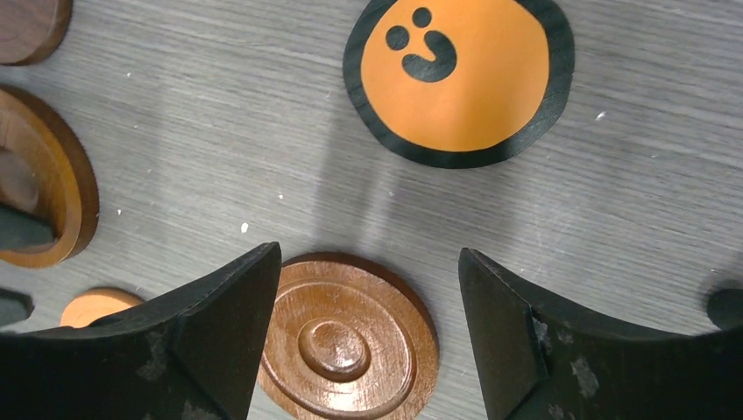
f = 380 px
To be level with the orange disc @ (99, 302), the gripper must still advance 0.022 meters.
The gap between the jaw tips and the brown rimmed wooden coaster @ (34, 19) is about 0.202 meters.
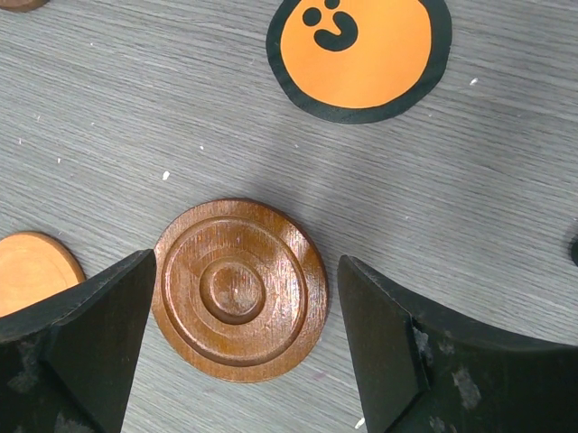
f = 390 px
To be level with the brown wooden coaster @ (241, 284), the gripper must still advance 0.033 meters.
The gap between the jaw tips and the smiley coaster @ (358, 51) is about 0.128 meters.
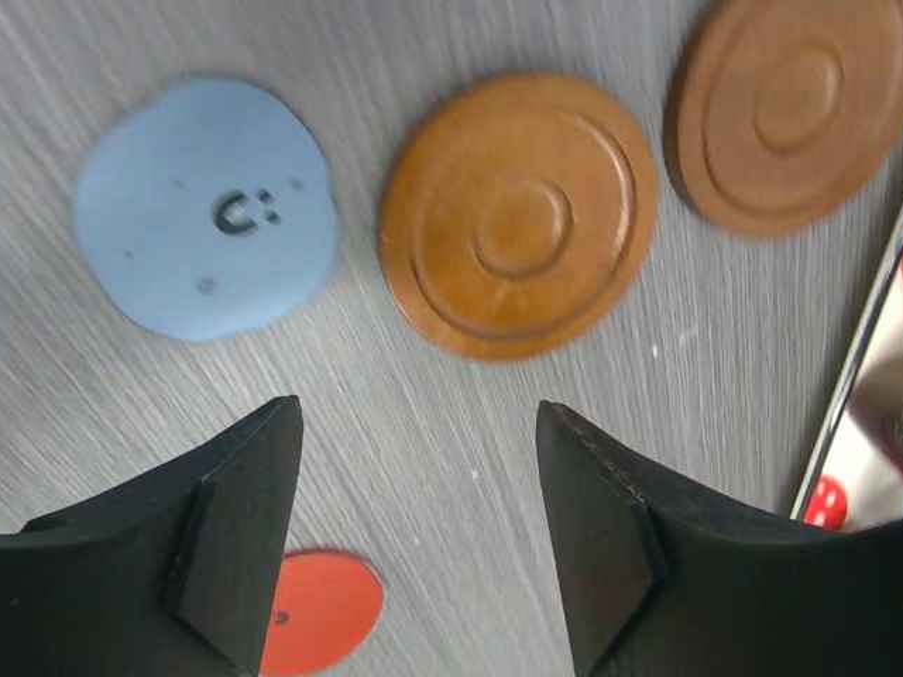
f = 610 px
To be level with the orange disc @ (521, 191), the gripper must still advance 0.103 meters.
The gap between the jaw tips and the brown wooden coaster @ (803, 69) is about 0.205 meters.
